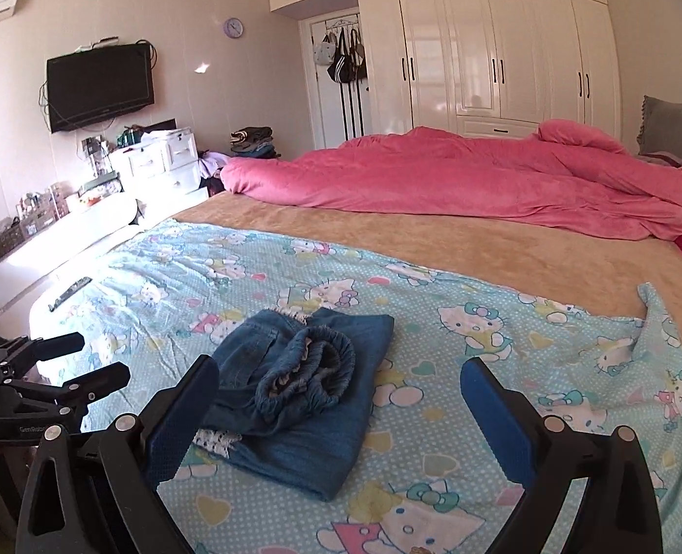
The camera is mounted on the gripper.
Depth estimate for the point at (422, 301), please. 0.43 meters
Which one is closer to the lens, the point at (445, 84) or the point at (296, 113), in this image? the point at (445, 84)
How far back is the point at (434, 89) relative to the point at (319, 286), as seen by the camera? 1.64 meters
